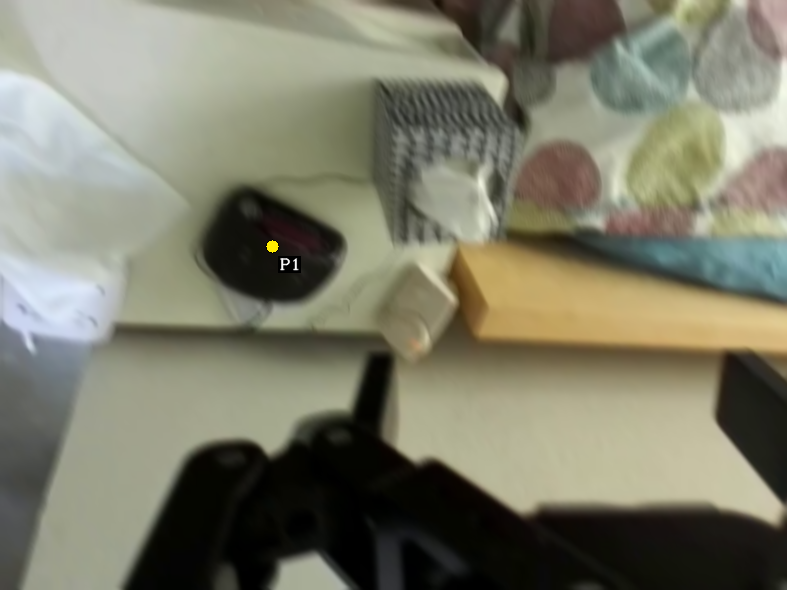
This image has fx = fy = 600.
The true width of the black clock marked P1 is 14 centimeters.
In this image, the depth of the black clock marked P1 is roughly 63 centimeters.
